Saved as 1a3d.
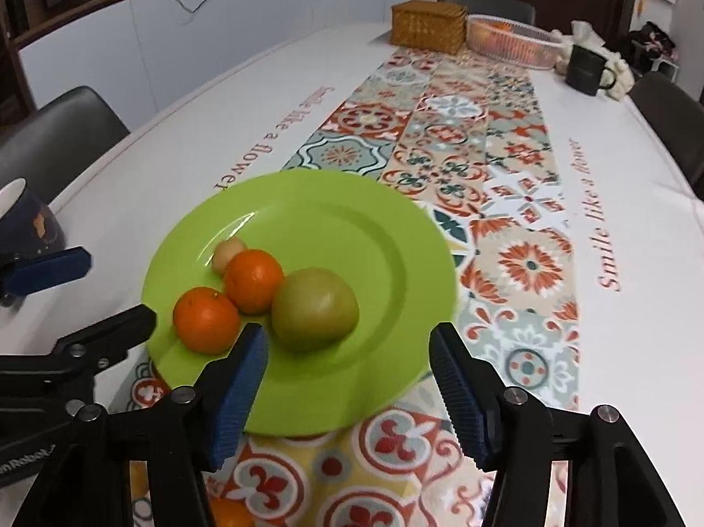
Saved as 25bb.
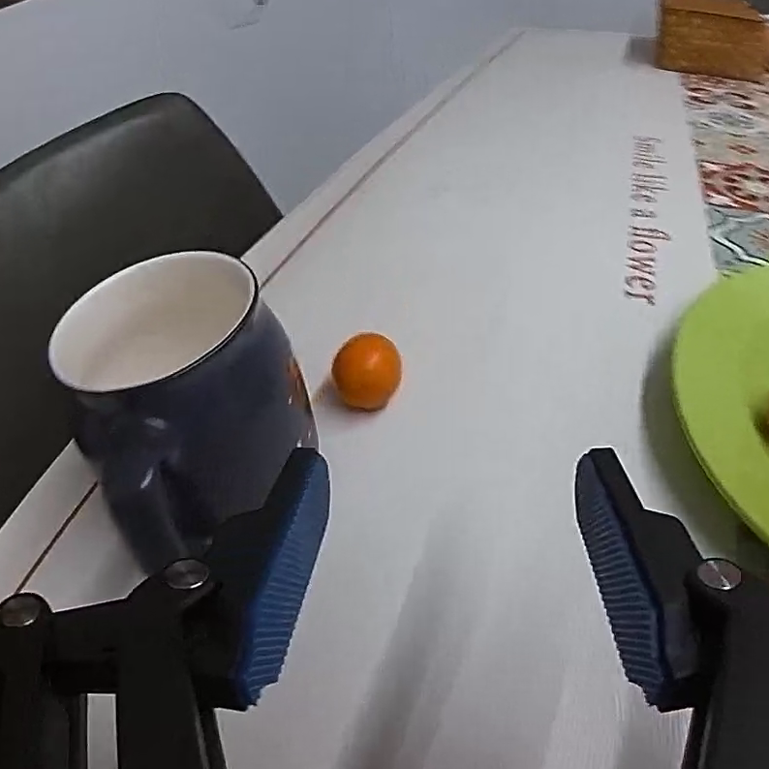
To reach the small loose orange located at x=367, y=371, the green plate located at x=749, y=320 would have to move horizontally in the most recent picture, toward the left.
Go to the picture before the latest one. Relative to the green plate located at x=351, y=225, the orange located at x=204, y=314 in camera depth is closer.
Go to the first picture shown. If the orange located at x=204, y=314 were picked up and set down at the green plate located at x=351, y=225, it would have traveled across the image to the right.
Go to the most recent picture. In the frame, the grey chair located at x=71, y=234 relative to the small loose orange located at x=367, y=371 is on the left.
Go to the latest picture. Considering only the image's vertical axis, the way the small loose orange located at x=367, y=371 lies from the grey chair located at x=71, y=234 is down.
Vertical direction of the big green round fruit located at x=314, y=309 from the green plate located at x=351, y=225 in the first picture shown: down
